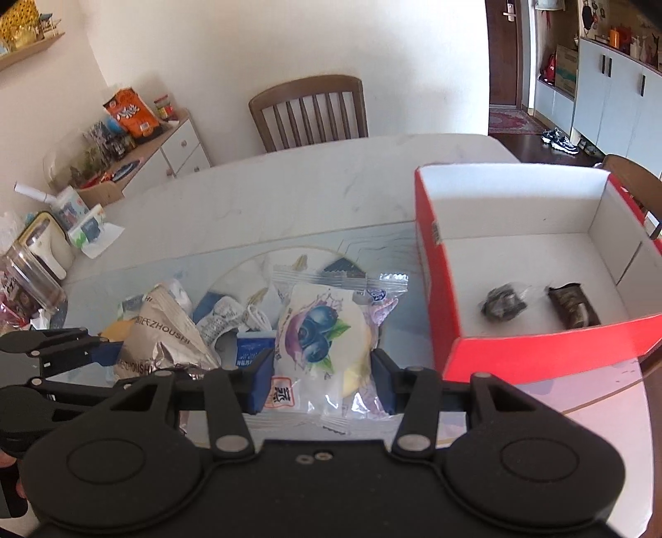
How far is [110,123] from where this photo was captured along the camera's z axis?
95.2cm

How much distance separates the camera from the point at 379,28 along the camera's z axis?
2.792ft

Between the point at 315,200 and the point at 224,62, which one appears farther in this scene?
the point at 224,62

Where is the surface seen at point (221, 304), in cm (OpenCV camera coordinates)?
(-13.2, 2.8, 37.8)

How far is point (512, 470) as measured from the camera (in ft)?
0.141

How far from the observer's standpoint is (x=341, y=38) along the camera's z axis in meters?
0.893

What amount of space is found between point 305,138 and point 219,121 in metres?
0.393

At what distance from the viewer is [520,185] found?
29.9 cm

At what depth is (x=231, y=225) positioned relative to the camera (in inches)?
19.65

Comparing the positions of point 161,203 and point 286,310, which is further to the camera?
point 161,203

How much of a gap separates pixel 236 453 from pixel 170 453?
0.54 inches

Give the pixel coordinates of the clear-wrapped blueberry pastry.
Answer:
[321,331]

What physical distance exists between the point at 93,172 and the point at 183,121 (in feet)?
1.433

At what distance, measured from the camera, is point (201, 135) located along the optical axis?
1205 mm

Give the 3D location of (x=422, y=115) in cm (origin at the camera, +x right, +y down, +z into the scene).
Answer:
(41.3, -71.2, 112.5)

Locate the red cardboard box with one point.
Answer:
(439,290)

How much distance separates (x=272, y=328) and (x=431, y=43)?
1.209 meters

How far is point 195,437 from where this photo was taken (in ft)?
0.902

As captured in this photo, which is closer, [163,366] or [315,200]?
[163,366]
